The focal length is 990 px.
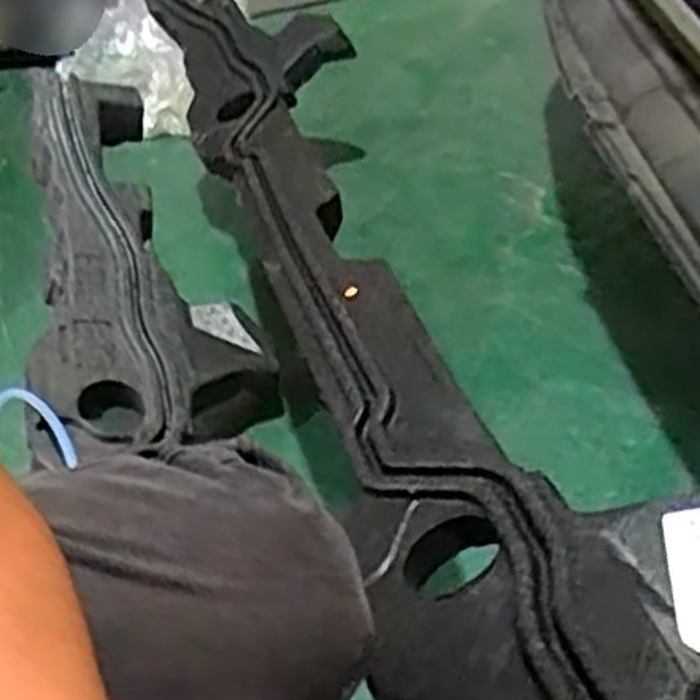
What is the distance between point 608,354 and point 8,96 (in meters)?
1.135

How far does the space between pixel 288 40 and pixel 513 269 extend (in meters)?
0.533

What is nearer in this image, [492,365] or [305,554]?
[305,554]

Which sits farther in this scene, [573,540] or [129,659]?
[573,540]

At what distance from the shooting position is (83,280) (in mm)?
948

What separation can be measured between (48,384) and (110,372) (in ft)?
0.182

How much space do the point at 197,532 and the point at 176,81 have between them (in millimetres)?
1202

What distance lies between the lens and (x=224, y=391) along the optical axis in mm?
894

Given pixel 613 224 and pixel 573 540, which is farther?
pixel 613 224

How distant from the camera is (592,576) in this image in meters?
0.477

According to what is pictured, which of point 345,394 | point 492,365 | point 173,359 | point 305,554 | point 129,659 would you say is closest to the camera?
point 129,659

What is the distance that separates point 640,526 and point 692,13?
1.974 ft

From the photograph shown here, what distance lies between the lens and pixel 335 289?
83.4cm

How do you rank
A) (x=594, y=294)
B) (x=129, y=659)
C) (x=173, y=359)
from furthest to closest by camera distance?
1. (x=594, y=294)
2. (x=173, y=359)
3. (x=129, y=659)

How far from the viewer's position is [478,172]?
1383 mm

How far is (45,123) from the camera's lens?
1.024 m

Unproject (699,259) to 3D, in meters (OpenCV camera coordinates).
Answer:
(0.282, -0.073, 0.800)

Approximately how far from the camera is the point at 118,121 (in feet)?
3.546

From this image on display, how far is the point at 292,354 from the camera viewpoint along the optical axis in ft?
3.425

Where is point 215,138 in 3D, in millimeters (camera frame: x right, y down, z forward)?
(-167, -261, 1233)

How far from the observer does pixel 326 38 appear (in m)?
1.359

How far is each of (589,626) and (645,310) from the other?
687 mm

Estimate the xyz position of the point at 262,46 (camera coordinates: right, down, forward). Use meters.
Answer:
(-0.117, -0.406, 1.342)
